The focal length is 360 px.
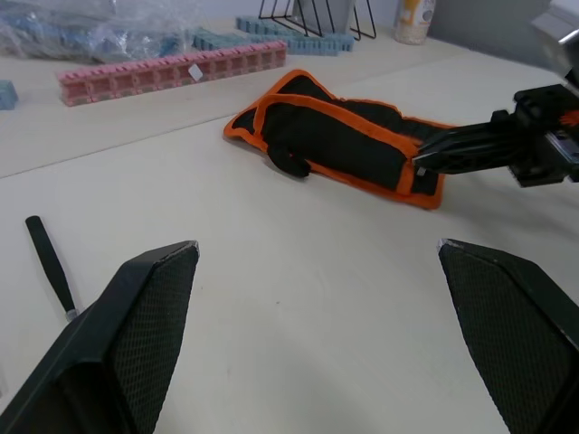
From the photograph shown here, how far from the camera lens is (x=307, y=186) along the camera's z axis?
0.911ft

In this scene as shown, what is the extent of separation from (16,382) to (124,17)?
0.510 metres

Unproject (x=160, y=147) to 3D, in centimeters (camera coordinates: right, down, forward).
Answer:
(-11.2, -6.0, 31.1)

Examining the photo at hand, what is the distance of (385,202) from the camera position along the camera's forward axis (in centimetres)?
26.6

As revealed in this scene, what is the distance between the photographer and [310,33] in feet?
2.124

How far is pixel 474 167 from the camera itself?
263 mm

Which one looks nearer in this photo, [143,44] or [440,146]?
[440,146]

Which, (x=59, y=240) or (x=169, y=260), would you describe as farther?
(x=59, y=240)

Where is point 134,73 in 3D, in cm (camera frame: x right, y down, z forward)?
(-16.4, -15.1, 37.4)

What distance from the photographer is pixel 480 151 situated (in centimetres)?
25.2

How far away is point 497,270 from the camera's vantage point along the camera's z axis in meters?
0.075

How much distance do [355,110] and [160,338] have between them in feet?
1.009

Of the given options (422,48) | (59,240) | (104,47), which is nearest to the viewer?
(59,240)

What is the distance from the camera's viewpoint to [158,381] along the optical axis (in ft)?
0.243

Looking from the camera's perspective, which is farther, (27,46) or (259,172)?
(27,46)

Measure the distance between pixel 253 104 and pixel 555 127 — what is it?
0.243m

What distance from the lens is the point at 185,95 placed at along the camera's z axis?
40.1 cm

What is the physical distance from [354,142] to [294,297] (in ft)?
0.495

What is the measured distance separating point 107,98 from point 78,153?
109 mm

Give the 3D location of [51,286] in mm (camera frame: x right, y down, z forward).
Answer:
(-130, 38, 193)

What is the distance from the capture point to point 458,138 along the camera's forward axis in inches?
10.32

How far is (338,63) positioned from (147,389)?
1.836 ft

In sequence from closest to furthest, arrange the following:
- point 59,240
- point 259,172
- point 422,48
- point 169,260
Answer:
point 169,260 → point 59,240 → point 259,172 → point 422,48
